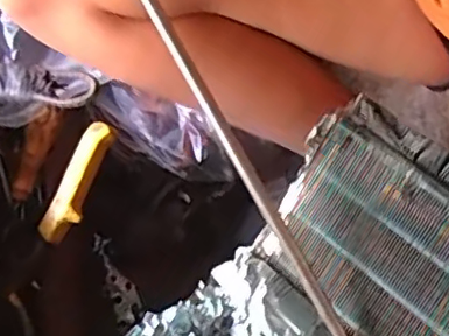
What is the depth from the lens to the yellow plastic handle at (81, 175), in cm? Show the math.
Opposite edges: (106, 124), (49, 244)
True size parallel to the image plane ≈ 11.0 cm
Apparent size = sqrt((106 - 49)^2 + (244 - 124)^2) = 133 px
Focal length ≈ 650 px
Depth = focal length * true size / apparent size = 650 * 11.0 / 133 = 53.8 cm
